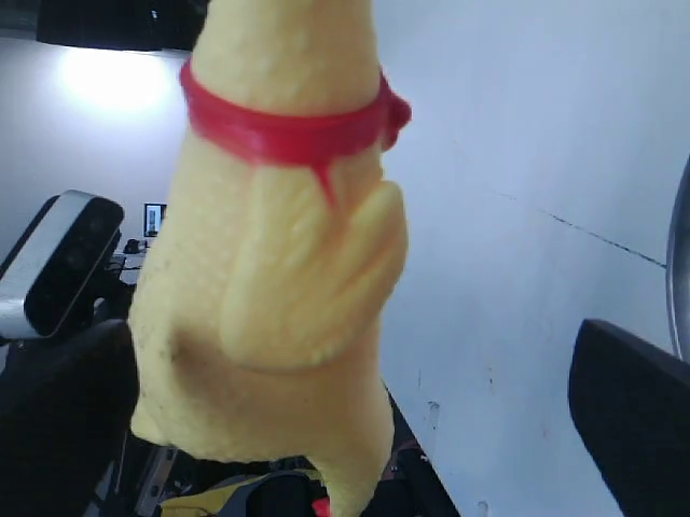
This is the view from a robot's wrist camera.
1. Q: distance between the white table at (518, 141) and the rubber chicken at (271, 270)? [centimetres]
36.7 cm
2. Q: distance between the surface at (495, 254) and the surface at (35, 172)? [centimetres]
419.0 cm
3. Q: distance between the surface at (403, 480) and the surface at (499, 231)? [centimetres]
31.0 cm
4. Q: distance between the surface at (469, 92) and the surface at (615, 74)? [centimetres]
18.5 cm
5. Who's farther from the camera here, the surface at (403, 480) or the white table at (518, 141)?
The surface at (403, 480)
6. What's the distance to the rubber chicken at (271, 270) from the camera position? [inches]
3.8 in
